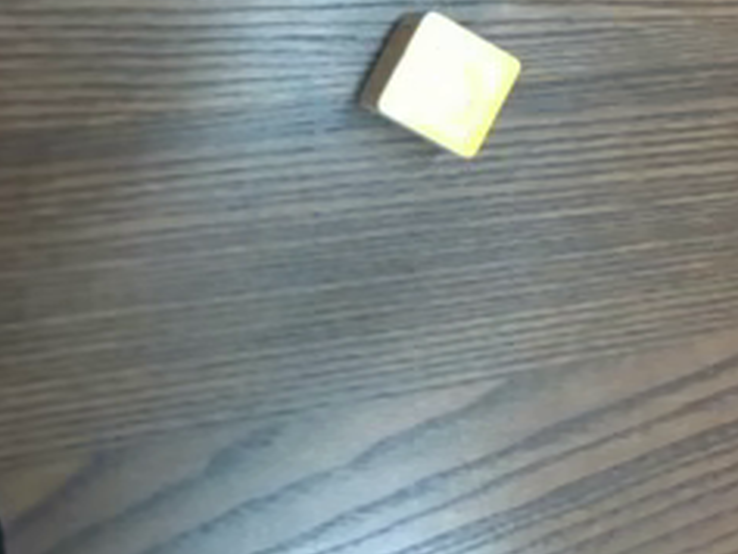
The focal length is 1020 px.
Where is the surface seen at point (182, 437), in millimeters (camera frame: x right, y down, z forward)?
(-51, 45, 302)

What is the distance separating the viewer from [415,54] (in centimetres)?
25.7

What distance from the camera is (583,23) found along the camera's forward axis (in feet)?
0.963

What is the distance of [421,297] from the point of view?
30.4cm

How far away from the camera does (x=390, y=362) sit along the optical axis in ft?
1.009

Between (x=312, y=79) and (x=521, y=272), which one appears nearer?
(x=312, y=79)

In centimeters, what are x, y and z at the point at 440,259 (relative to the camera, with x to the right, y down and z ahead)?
(2.2, -0.5, 30.3)

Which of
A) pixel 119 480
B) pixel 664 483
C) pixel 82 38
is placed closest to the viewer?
pixel 82 38

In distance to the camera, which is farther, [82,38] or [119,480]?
[119,480]

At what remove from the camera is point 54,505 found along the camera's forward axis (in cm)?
30.0

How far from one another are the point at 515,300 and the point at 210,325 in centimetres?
9.0

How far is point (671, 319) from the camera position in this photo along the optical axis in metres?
0.320

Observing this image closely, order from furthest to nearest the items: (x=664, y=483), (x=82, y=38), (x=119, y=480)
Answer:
(x=664, y=483)
(x=119, y=480)
(x=82, y=38)

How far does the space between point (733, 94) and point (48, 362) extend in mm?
216

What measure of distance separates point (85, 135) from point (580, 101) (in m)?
0.140

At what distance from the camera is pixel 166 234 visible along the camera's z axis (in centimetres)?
28.8

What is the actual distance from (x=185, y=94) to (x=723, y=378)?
19.3 centimetres

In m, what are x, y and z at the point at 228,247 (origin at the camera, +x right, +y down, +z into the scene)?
(-0.038, -0.009, 0.292)

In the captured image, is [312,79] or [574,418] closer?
[312,79]

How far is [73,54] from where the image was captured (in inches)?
10.78

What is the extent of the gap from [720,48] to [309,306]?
5.89 inches

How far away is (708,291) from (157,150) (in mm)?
175

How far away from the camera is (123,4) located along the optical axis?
0.895 feet
